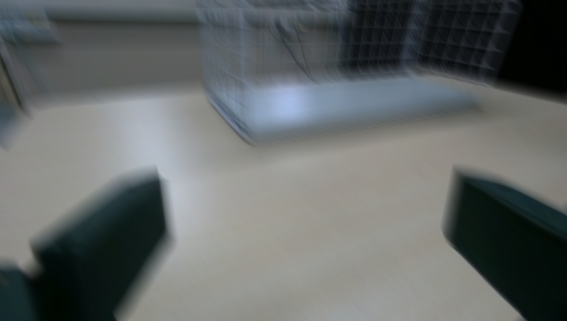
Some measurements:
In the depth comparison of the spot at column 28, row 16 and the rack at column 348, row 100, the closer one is the rack at column 348, row 100.
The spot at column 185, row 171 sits 25.0 cm from the camera.
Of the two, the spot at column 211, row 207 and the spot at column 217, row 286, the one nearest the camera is the spot at column 217, row 286.
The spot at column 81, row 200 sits 21.0 cm from the camera.
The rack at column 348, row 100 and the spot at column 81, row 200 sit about 36.2 cm from each other.
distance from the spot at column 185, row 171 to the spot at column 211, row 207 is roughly 5.9 cm
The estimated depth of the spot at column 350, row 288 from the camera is 15.3 cm.
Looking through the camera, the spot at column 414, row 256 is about 17.5 cm away.
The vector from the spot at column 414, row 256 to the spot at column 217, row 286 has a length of 11.7 cm.
